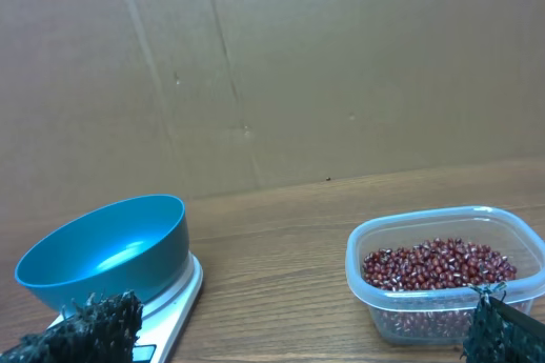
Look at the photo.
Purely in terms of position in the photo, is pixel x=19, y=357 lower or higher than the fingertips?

Lower

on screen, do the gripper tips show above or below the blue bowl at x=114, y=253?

Below

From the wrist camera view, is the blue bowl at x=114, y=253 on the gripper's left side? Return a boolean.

True

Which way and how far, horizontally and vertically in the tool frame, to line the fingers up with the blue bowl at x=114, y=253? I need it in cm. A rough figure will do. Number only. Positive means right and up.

-25, -18

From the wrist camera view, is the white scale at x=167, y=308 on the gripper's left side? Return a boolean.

True

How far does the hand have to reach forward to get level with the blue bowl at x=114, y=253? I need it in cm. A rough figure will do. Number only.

28

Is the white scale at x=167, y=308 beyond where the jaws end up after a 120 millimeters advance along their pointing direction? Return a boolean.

True

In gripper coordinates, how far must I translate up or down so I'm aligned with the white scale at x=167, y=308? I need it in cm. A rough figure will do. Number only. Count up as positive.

-19

